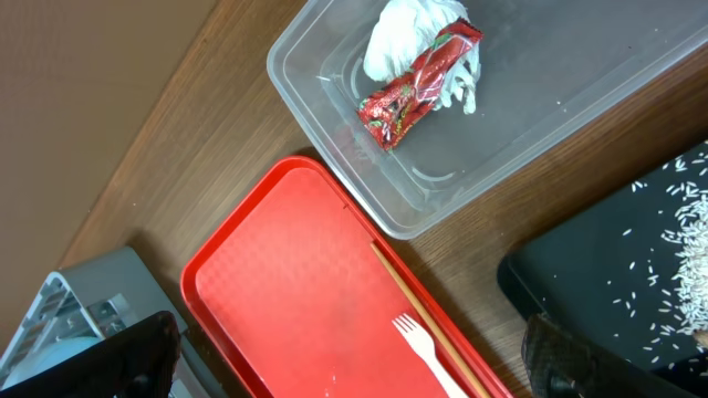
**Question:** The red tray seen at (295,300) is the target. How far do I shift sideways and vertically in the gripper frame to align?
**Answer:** Aligning the claw with the red tray seen at (295,300) in the gripper frame takes 69 mm to the left and 226 mm down.

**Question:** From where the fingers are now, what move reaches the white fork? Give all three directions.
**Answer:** Approximately 69 mm to the right, 221 mm down and 213 mm forward.

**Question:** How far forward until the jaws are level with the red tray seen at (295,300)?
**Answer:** The red tray: 277 mm.

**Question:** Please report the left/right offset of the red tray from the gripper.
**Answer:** Probably 69 mm to the left.

